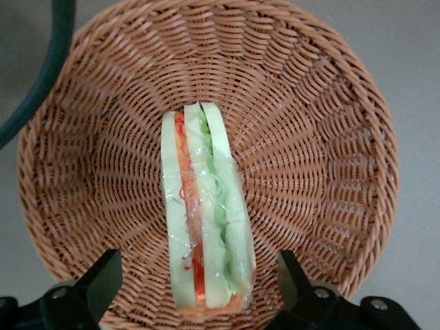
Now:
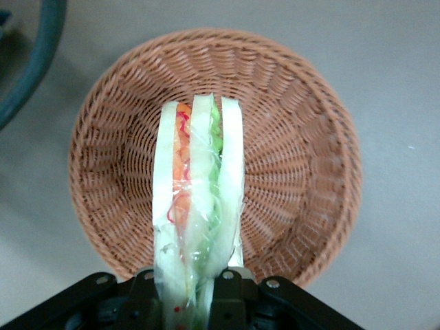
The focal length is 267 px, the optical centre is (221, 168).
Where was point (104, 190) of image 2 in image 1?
[66, 190]
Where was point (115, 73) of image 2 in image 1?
[89, 36]
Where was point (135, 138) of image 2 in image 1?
[112, 127]
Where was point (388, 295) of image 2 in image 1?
out of view
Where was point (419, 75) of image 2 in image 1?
out of view
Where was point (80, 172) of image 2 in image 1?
[34, 165]
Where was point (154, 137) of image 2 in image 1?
[137, 127]
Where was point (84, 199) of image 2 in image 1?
[38, 202]
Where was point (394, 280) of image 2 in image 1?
[419, 313]
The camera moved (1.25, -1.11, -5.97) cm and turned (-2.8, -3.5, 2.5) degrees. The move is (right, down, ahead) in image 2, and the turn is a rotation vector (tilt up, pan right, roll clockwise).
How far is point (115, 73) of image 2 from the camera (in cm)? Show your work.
Same point in image 1: (89, 36)
Lens distortion: small
Corrected for the turn = (89, 36) rotated by (2.8, 3.5, -2.5) degrees = (100, 29)
Shift in y = 29 - 73 = -44 px
Pixels from centre = 29 - 168 = -139 px
Depth = (focal length × move down - pixels from centre × move ahead) / shift = (267 × (-1.11) - (-139) × (-5.97)) / (-44) = (-296.37 - 829.83) / (-44) = -1126.2 / (-44) = 25.6 cm
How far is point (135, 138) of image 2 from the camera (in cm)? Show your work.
Same point in image 1: (112, 127)
Lens distortion: small
Corrected for the turn = (112, 127) rotated by (2.8, 3.5, -2.5) degrees = (128, 119)
Shift in y = 119 - 138 = -19 px
Pixels from centre = 119 - 168 = -49 px
Depth = (focal length × move down - pixels from centre × move ahead) / shift = (267 × (-1.11) - (-49) × (-5.97)) / (-19) = (-296.37 - 292.53) / (-19) = -588.9 / (-19) = 31.0 cm
